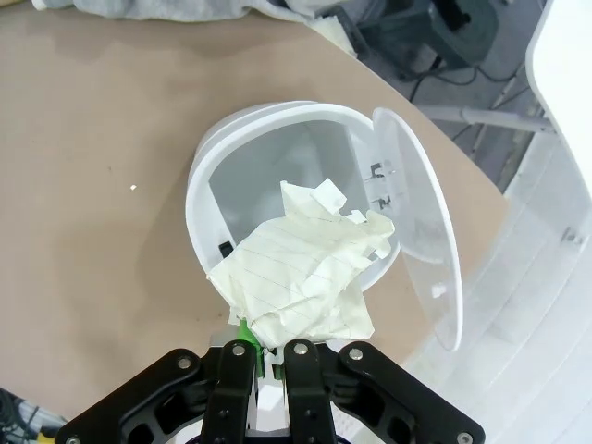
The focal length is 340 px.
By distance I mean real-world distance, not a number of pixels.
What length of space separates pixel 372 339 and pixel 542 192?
55.09 inches

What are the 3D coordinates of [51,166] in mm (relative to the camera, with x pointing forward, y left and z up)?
(257, 234, 60)

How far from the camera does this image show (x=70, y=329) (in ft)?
1.052

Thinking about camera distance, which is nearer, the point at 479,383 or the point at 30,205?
the point at 30,205

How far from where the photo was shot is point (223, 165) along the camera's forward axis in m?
0.296

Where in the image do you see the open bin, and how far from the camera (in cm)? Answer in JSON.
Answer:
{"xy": [205, 175], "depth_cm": 17.4}

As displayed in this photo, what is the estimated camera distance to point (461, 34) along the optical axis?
31.26 inches

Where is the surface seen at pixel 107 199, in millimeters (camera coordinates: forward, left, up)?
(286, 180, 29)

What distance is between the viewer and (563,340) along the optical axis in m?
0.960

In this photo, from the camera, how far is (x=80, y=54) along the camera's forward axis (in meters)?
0.229

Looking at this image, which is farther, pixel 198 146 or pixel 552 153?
pixel 552 153

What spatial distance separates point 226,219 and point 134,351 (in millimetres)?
202

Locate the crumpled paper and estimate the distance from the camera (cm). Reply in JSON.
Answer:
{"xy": [301, 278], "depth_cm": 11.7}

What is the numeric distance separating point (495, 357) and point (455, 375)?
212 mm

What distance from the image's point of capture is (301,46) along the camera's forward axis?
28.3cm

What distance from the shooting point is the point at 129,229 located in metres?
0.302

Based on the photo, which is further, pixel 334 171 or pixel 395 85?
pixel 395 85

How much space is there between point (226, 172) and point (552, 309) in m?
1.391

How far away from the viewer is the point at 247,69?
27.8 centimetres
